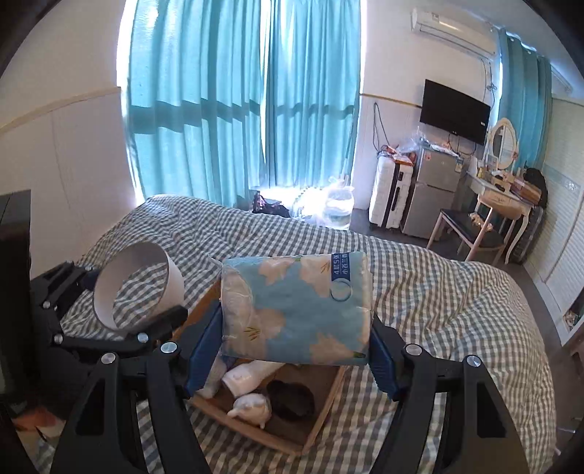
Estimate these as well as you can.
Depth to the white suitcase located at [389, 191], please.
A: 105 centimetres
B: 169 centimetres
Answer: B: 169 centimetres
Of the blue floral tissue pack located at [296, 310] and the small fridge located at [434, 189], which sits deeper in the scene?
A: the blue floral tissue pack
B: the small fridge
Answer: B: the small fridge
need distance the wall TV located at [455, 111] to the white suitcase located at [389, 191]
A: 52 centimetres
B: 108 centimetres
Answer: B: 108 centimetres
